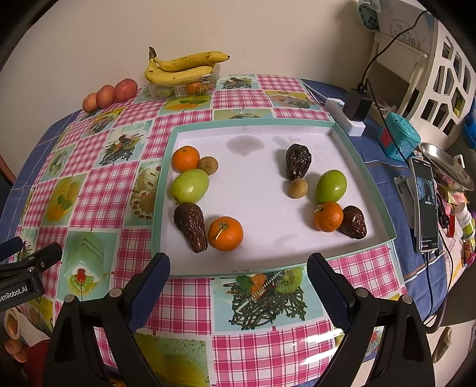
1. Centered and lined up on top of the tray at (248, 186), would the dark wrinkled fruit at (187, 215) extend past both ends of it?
no
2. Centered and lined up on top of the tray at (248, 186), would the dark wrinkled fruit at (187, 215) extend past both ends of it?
no
